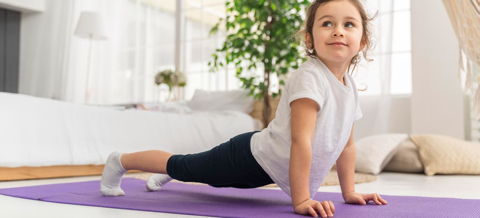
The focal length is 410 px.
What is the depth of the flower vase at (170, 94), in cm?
426.6
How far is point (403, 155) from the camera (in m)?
2.590
